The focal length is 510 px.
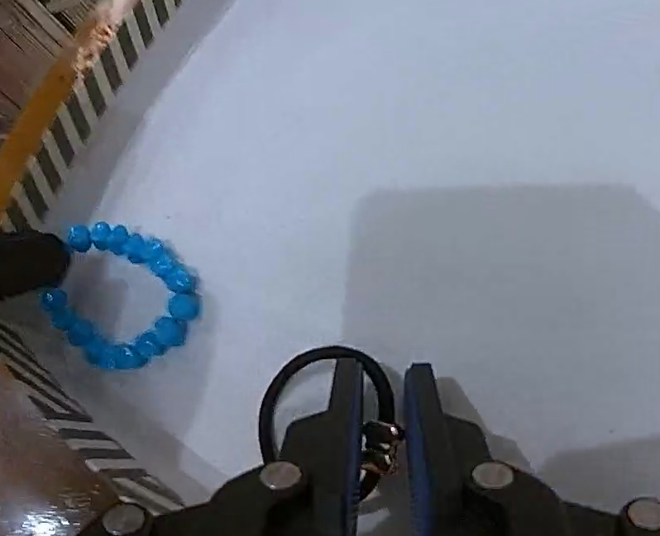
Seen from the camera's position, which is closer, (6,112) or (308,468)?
(308,468)

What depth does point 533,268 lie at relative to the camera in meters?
0.129

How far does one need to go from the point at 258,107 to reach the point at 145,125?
0.061 metres

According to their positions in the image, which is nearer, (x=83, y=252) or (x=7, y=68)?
(x=83, y=252)

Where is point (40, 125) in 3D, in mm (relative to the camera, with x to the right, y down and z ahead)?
(-182, -86, 270)

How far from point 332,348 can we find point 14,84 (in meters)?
1.811

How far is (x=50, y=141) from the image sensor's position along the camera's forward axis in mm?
183

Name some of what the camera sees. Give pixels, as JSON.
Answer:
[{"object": "thin black ring", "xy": [284, 378]}, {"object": "blue bead bracelet", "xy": [167, 271]}]

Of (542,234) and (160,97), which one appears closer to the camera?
(542,234)

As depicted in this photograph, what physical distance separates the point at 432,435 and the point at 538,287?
0.190 ft

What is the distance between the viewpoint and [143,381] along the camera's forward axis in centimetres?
16.5

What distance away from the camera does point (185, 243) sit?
17.8 cm

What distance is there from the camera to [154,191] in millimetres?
194

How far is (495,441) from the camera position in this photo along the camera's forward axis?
11.9 cm

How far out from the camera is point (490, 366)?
4.95 inches

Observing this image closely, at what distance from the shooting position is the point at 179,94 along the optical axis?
0.686 ft

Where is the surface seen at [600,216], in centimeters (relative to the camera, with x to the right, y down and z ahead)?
(7.5, -1.4, 12.6)

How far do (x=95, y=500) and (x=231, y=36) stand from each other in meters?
0.202
